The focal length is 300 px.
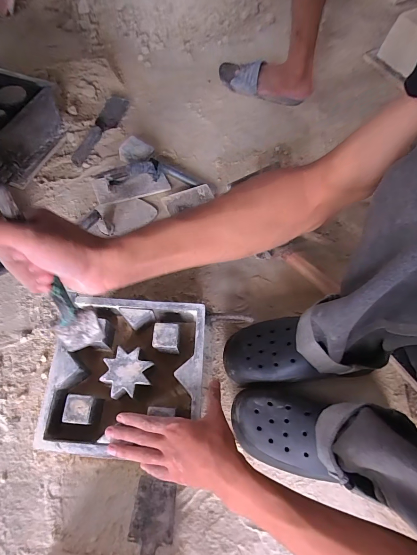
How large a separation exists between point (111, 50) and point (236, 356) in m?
1.074

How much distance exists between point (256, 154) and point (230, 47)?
487 mm

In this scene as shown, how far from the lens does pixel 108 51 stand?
3.258 ft

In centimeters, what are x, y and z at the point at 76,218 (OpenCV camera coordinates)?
(-31.5, -13.9, 68.6)

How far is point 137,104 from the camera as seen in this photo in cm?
90.1

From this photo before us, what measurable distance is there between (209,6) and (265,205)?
1122 millimetres

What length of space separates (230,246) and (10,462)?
1.732 feet

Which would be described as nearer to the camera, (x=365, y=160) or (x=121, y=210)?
(x=365, y=160)

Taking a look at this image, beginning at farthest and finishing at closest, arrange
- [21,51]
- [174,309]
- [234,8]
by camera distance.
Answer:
[234,8]
[21,51]
[174,309]

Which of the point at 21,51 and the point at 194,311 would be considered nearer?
the point at 194,311

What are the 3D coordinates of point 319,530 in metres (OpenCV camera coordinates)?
(0.100, 0.231, 0.266)

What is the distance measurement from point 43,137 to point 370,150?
776mm

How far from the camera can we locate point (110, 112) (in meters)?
0.848

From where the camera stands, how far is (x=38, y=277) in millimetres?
266

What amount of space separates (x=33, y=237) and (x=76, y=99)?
0.844m

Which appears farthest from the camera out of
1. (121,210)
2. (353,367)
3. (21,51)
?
(21,51)

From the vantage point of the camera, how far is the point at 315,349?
431 mm

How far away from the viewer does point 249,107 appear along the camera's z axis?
944 millimetres

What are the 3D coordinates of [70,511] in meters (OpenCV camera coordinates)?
(-0.225, 0.385, 0.442)

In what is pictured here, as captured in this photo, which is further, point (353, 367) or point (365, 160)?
point (353, 367)

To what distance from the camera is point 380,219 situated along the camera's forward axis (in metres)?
0.241

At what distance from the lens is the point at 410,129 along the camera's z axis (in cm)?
25.3

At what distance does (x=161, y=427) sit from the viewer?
1.205ft
